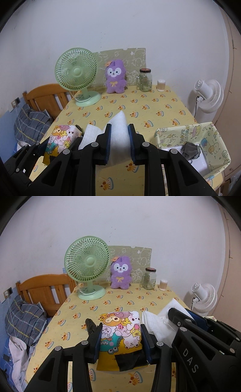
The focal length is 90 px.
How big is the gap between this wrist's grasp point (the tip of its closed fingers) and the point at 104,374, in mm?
164

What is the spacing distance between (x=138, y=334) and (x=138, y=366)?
0.119 feet

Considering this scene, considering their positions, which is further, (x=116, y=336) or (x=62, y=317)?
(x=62, y=317)

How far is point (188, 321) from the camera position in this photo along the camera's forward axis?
7.9cm

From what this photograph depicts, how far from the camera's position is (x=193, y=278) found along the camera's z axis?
27.00 inches

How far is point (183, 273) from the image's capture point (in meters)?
0.66

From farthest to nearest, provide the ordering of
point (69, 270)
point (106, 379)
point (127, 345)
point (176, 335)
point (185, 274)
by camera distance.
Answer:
point (185, 274), point (69, 270), point (106, 379), point (127, 345), point (176, 335)

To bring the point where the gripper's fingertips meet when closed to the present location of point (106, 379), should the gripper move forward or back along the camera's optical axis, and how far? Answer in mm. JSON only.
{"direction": "forward", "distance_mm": 37}

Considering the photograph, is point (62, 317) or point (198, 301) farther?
point (198, 301)

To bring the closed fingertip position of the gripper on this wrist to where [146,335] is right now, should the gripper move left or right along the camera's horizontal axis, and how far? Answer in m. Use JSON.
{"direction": "right", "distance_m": 0.026}

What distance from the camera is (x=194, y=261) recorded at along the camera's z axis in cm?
59.4

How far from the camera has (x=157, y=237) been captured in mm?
516

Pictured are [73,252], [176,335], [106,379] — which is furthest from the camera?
[73,252]

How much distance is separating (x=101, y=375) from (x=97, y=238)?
0.48 metres

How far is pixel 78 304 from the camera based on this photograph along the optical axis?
0.44 meters

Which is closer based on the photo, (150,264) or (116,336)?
(116,336)

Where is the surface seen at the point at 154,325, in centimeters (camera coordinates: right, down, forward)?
(4.4, 3.2, 11.7)

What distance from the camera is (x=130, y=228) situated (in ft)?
1.60

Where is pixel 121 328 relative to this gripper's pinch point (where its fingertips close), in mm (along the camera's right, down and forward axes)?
(0, -4, -30)

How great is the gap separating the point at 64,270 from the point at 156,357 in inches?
30.90

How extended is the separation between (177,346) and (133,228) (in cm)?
68.6

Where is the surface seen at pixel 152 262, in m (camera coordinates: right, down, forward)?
(0.236, -0.294, 0.621)

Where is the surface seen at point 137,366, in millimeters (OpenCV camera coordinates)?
(16, 68, 79)

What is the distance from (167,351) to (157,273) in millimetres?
704

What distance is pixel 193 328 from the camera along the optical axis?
0.213ft

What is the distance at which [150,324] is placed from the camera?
4.69 inches

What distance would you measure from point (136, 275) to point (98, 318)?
45.7 centimetres
